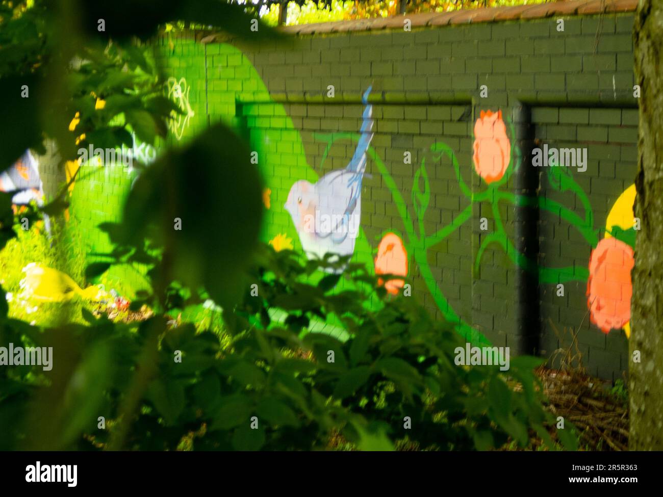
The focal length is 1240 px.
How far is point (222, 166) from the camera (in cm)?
62.8
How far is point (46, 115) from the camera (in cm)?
63.3
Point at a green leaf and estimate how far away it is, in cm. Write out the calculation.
Position in the image: (201, 212)
Opposite edges: (192, 140), (221, 306)
Size in the image = √((221 − 192)² + (306 − 140)²) = 169 px
Real size ≈ 8.5 cm
Distance = focal length × real size ÷ size in the image = 1240 × 8.5 ÷ 169 = 62.4 cm
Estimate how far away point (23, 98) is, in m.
0.635
